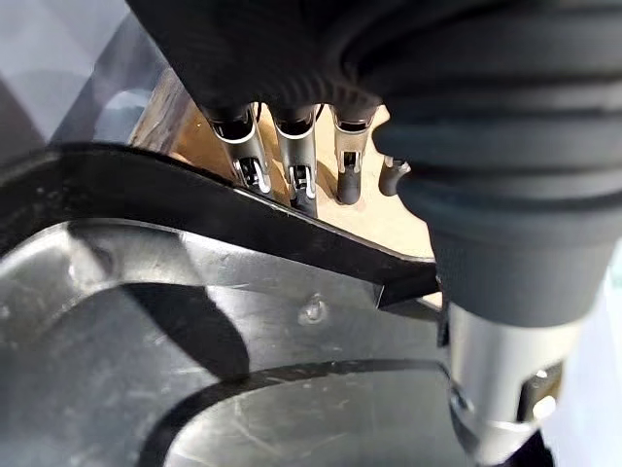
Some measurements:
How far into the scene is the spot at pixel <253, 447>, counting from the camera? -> Around 12.6 centimetres
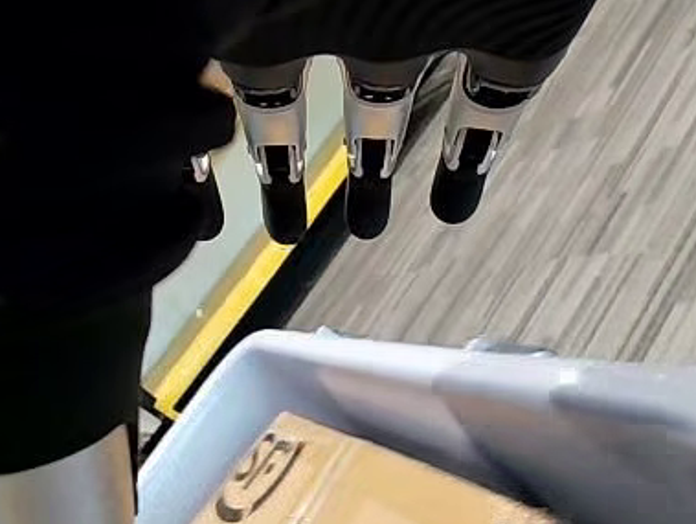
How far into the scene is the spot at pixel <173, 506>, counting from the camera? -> Around 37.5 centimetres
